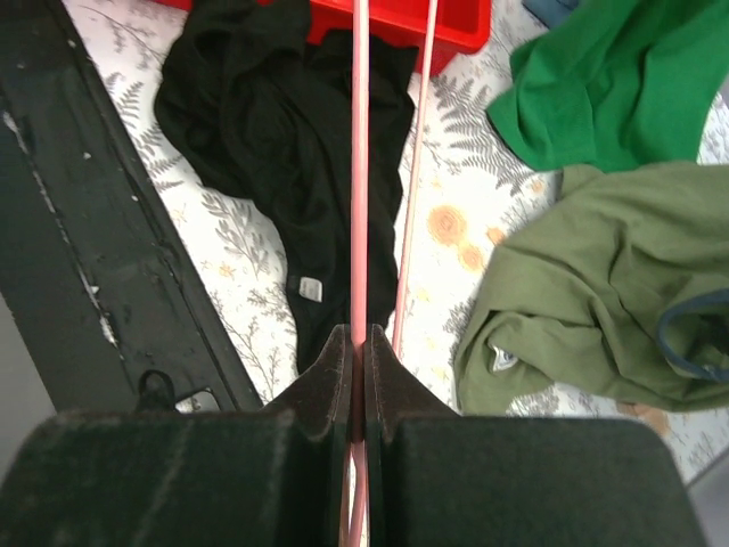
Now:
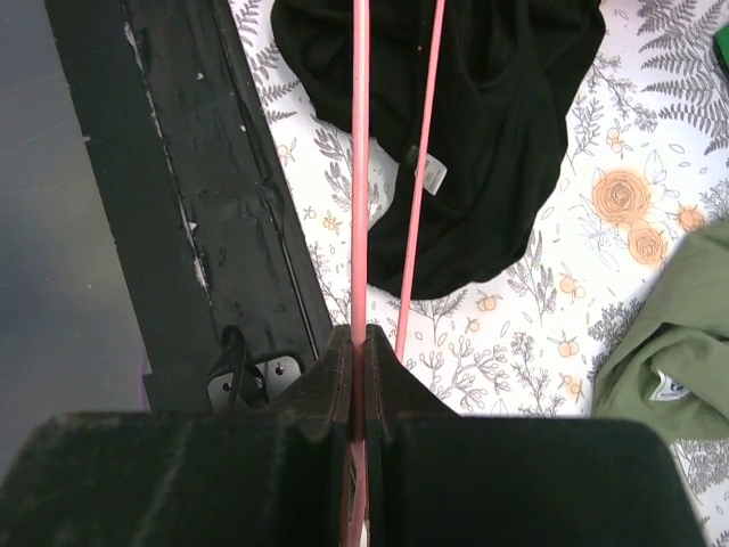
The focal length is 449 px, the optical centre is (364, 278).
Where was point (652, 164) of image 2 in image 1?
[463, 199]
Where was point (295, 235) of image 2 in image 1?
[195, 285]
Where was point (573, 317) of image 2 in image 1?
[430, 319]
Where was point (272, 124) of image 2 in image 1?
[162, 193]
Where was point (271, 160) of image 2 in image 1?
[164, 223]
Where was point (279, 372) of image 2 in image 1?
[196, 406]
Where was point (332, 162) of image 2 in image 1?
[220, 220]
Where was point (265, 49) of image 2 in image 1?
[148, 130]
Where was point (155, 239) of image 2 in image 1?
[57, 306]
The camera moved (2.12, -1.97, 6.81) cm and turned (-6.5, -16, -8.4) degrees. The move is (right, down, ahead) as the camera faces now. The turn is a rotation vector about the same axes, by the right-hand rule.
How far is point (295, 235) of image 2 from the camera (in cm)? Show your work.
Match in image 1: (195, 285)
Lens distortion: small
With the camera's turn undone = (195, 285) rotated by (6.5, 16, 8.4) degrees = (331, 220)
Shift in x = 331 - 295 = 36 px
Pixels from centre = 331 - 364 = -33 px
Depth = (focal length * move right - pixels from centre * move ahead) / shift = (449 * 2.12 - (-33) * 6.81) / 36 = (951.88 - (-224.73)) / 36 = 1176.61 / 36 = 32.7 cm
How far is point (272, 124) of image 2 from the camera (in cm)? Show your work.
Match in image 1: (162, 193)
Lens distortion: small
With the camera's turn undone = (162, 193) rotated by (6.5, 16, 8.4) degrees = (312, 129)
Shift in x = 312 - 272 = 40 px
Pixels from centre = 312 - 364 = -52 px
Depth = (focal length * move right - pixels from centre * move ahead) / shift = (449 * 2.12 - (-52) * 6.81) / 40 = (951.88 - (-354.12)) / 40 = 1306 / 40 = 32.6 cm
